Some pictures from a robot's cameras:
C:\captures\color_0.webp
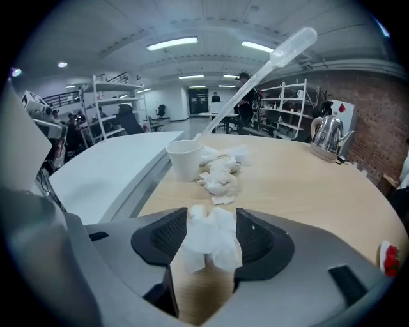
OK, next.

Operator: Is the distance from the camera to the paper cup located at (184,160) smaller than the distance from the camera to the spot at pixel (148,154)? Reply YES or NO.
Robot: YES.
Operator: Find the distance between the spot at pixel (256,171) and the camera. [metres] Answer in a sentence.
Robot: The estimated depth of the spot at pixel (256,171) from the camera is 0.227 m.
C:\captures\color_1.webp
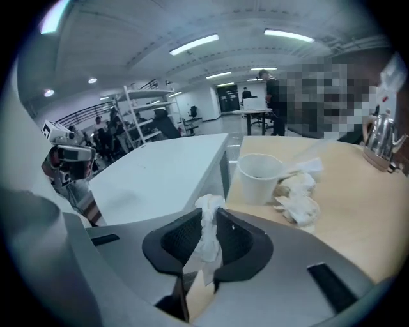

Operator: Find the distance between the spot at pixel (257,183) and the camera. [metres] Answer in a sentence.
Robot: The spot at pixel (257,183) appears at a camera distance of 0.129 m.
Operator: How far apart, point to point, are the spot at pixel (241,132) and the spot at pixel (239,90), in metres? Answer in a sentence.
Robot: The spot at pixel (239,90) lies at a distance from the spot at pixel (241,132) of about 4.221 m.
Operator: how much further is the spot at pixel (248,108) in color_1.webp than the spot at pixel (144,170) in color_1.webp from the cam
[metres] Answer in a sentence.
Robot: The extra depth of the spot at pixel (248,108) in color_1.webp over the spot at pixel (144,170) in color_1.webp is 1.478 m.
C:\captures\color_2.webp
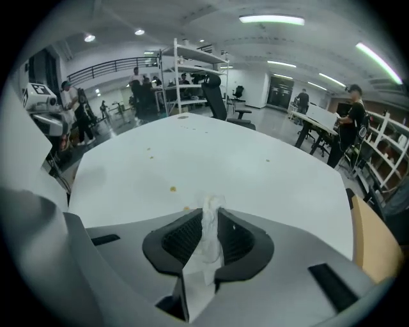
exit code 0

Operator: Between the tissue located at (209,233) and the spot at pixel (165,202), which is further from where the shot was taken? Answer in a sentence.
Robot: Of the spot at pixel (165,202) and the tissue located at (209,233), the one farther from the camera is the spot at pixel (165,202).
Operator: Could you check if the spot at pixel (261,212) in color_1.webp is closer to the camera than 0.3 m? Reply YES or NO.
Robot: YES.
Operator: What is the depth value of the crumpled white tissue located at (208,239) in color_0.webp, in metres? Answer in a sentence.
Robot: The crumpled white tissue located at (208,239) in color_0.webp lies at roughly 0.102 m from the camera.
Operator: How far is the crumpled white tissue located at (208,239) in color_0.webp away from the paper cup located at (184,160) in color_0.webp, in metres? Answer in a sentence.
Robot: The real-world distance between the crumpled white tissue located at (208,239) in color_0.webp and the paper cup located at (184,160) in color_0.webp is approximately 0.130 m.
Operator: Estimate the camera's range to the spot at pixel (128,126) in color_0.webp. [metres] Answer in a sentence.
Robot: In camera coordinates, the spot at pixel (128,126) in color_0.webp has a depth of 1.090 m.
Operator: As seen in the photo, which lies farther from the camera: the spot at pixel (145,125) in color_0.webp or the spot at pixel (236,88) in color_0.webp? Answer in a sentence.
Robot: Of the spot at pixel (145,125) in color_0.webp and the spot at pixel (236,88) in color_0.webp, the more distant from the viewpoint is the spot at pixel (236,88) in color_0.webp.
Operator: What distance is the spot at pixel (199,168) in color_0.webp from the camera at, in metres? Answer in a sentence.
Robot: The range from the camera to the spot at pixel (199,168) in color_0.webp is 0.209 m.
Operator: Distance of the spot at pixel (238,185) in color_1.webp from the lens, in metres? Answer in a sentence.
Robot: Along the camera's viewing axis, the spot at pixel (238,185) in color_1.webp is 0.217 m out.
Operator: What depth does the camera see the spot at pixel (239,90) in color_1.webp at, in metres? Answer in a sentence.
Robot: The camera sees the spot at pixel (239,90) in color_1.webp at a depth of 5.374 m.
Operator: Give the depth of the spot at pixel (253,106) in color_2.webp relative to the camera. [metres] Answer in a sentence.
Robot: Measured from the camera, the spot at pixel (253,106) in color_2.webp is 5.289 m away.
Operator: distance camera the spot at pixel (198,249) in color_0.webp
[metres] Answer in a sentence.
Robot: The camera is separated from the spot at pixel (198,249) in color_0.webp by 0.094 m.
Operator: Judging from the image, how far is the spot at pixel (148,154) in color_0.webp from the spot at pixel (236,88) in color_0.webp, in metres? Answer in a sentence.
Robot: From the spot at pixel (148,154) in color_0.webp to the spot at pixel (236,88) in color_0.webp it is 6.727 m.
